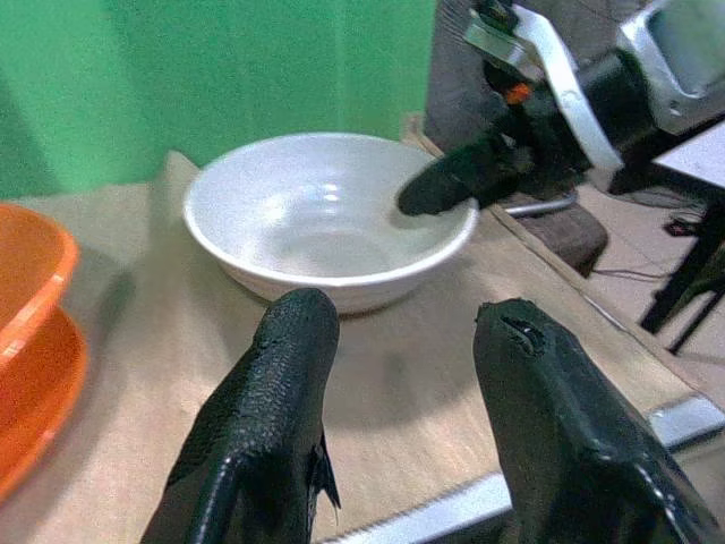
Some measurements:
**Which one is less deep in the scene, the spot at pixel x=688, y=41 or the spot at pixel x=148, y=333?**
The spot at pixel x=688, y=41, I think.

**Of the spot at pixel x=505, y=240 and the spot at pixel x=155, y=324, which sits deeper in the scene?**
The spot at pixel x=505, y=240 is the more distant one.

**Camera-to-spot at pixel x=318, y=399 range?**
It's about 7.6 centimetres away.

**I'm trying to figure out if the spot at pixel x=304, y=502 or the spot at pixel x=549, y=253 is closer to the camera. Which?**
Closer: the spot at pixel x=304, y=502

**In the actual world, the spot at pixel x=505, y=240 is how far from the spot at pixel x=318, y=399?**
Somewhere around 28.4 centimetres.

**How far does the spot at pixel x=688, y=41 sit from the spot at pixel x=155, y=324?**
Somewhere around 30.3 centimetres.

